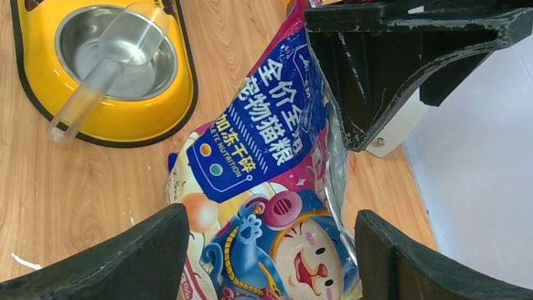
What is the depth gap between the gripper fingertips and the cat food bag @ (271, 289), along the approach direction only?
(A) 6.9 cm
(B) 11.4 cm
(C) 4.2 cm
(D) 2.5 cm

C

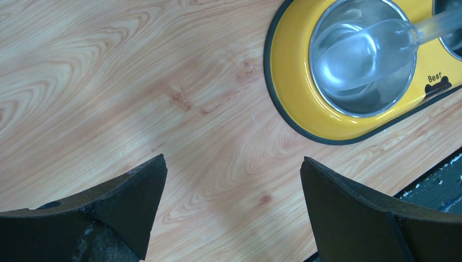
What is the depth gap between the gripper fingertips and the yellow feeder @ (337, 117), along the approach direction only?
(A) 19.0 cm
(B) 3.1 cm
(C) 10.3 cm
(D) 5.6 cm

C

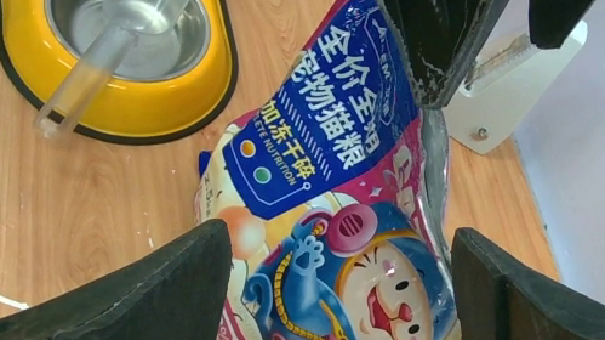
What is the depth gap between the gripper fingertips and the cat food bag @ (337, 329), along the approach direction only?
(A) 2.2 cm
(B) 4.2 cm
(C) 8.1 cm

B

